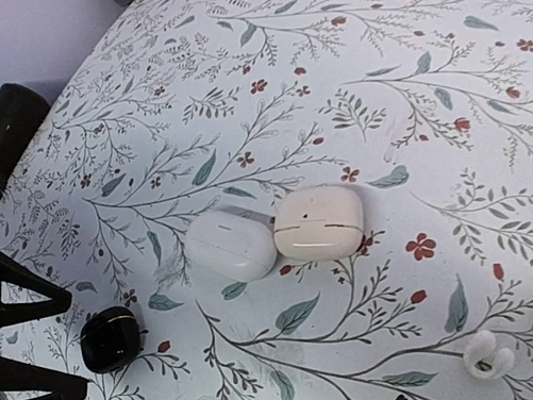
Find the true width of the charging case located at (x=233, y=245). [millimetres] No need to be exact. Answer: 37 millimeters
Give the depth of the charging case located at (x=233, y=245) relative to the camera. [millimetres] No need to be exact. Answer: 219 millimeters
